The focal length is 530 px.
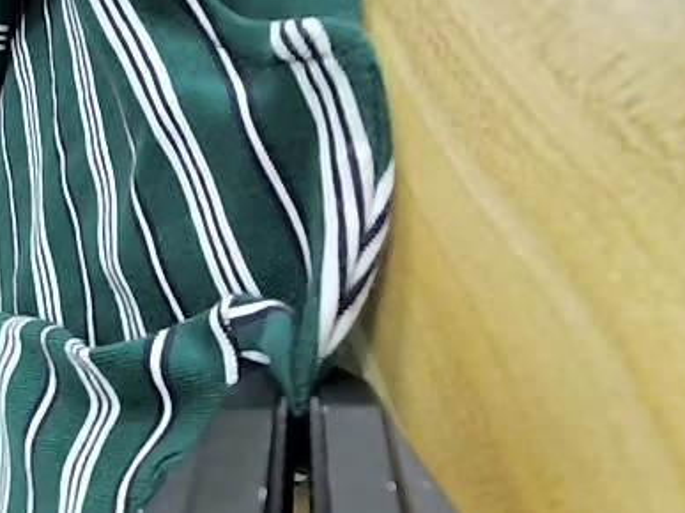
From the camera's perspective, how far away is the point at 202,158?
115 millimetres

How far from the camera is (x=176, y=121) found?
0.120m

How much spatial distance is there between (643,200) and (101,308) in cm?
12.1

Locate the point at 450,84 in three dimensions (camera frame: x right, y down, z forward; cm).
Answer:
(1.9, -3.0, 10.2)

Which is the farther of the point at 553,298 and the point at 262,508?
the point at 553,298

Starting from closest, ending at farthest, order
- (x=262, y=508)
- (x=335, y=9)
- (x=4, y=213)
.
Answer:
(x=262, y=508)
(x=335, y=9)
(x=4, y=213)

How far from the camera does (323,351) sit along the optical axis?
8.7 centimetres

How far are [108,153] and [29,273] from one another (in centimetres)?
5.8

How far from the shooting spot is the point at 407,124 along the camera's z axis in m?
0.105

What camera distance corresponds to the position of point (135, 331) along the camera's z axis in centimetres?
12.3

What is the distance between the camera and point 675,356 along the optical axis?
0.237ft

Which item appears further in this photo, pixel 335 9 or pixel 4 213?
pixel 4 213

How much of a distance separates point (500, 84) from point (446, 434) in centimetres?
5.9

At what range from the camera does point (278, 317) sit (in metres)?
0.097

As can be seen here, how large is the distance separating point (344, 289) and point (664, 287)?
44 millimetres

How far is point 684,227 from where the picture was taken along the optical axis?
7.6cm

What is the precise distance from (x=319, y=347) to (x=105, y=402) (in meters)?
0.061

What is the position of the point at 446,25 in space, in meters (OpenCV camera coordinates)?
(0.018, -0.041, 0.105)

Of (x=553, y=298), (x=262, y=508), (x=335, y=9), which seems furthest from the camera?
(x=335, y=9)

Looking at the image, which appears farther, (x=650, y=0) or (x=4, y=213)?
(x=4, y=213)

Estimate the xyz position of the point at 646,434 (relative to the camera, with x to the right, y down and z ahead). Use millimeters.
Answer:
(39, 23, 71)

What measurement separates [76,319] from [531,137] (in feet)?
0.407

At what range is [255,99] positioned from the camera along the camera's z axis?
113 mm
